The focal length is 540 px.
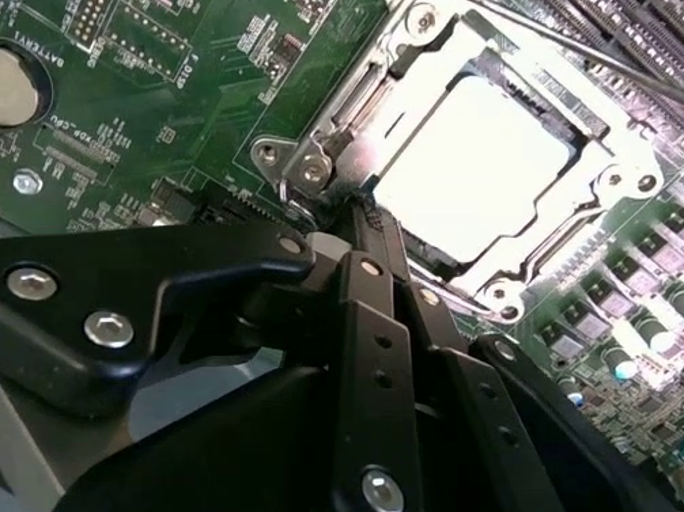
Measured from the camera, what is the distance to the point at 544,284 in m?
0.176

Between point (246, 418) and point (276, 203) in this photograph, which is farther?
point (276, 203)

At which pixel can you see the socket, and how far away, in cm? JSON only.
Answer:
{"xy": [491, 148], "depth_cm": 14.5}

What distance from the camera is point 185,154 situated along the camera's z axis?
151 mm

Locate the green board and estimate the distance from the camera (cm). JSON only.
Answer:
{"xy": [163, 25], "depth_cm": 13.4}

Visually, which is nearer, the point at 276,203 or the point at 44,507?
the point at 44,507

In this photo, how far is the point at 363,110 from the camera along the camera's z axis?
0.140m

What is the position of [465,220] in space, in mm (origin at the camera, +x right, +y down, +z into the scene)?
(35, -10, 156)

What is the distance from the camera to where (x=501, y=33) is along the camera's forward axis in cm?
13.5

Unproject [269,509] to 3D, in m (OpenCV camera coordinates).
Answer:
(-0.009, 0.031, 0.065)

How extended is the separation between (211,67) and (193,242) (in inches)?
2.43

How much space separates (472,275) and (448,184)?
33 millimetres

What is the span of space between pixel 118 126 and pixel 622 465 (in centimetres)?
14.2

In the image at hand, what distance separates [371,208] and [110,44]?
80 mm

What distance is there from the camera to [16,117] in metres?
0.138

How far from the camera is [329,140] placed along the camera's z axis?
145 mm

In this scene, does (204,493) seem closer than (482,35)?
Yes

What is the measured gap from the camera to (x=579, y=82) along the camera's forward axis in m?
0.144

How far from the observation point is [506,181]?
0.493 feet
